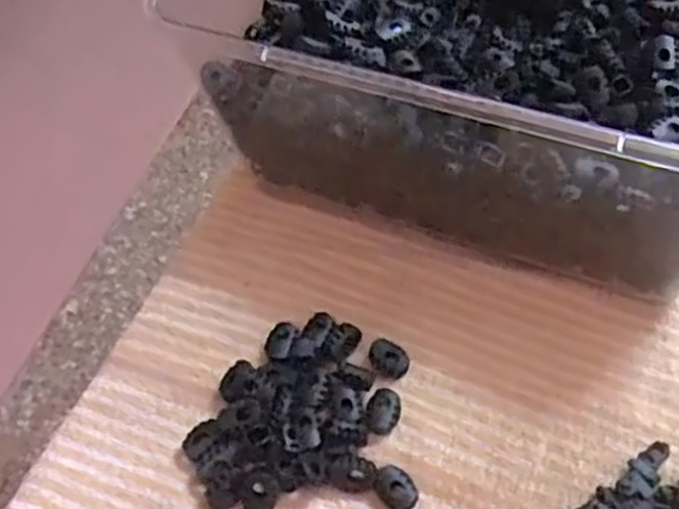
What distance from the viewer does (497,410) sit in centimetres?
39.8

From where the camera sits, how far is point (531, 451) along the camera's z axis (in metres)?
0.38

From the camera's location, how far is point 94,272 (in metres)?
1.09

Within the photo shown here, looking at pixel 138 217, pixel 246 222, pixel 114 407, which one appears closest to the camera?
pixel 114 407

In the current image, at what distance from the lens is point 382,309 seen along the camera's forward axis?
0.43m

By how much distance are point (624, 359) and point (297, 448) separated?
17.2 cm

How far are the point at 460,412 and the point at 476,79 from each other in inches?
6.75

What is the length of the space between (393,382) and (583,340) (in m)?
0.10

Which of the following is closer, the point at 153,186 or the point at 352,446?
the point at 352,446

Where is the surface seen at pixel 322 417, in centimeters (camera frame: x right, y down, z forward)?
(-0.9, 8.1, 39.4)

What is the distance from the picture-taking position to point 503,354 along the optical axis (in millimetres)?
414

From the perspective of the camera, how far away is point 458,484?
377 millimetres

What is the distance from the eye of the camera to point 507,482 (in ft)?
1.24

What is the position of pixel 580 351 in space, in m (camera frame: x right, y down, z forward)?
(0.125, 0.051, 0.409)

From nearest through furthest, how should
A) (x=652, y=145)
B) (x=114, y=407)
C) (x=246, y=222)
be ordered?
(x=652, y=145)
(x=114, y=407)
(x=246, y=222)

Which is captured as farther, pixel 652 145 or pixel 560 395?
pixel 560 395

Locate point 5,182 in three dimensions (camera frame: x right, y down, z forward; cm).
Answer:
(-55.3, -11.9, 132.6)

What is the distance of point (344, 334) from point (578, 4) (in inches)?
9.33

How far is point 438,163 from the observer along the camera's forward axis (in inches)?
15.12

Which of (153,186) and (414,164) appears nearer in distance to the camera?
(414,164)

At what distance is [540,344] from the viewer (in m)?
0.41

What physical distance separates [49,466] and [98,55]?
4.511ft

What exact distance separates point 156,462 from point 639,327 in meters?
0.26
